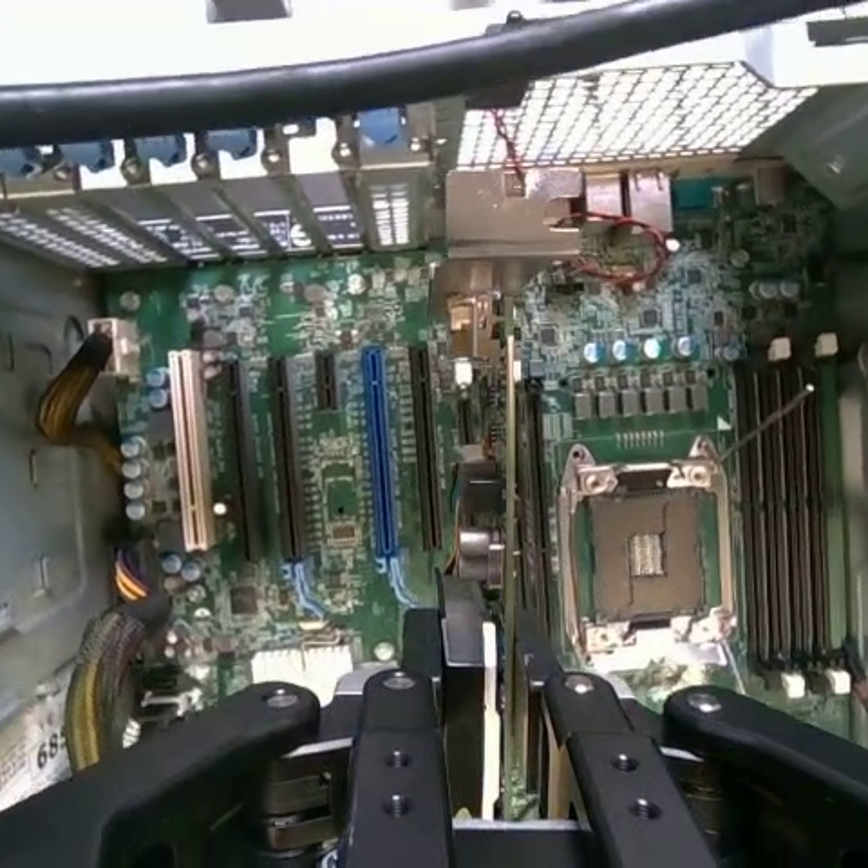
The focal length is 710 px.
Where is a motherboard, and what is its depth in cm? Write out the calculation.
Position in the image: (317, 425)
Endpoints: (122, 478), (838, 453)
Span in pixels = sqrt((838 - 122)^2 + (478 - 453)^2) = 716 px
True span: about 32.1 cm
Distance from the camera = focal length * true span / span in pixels = 710 * 32.1 / 716 = 31.8 cm
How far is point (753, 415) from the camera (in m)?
0.316
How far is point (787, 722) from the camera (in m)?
0.098
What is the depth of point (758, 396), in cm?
31.5
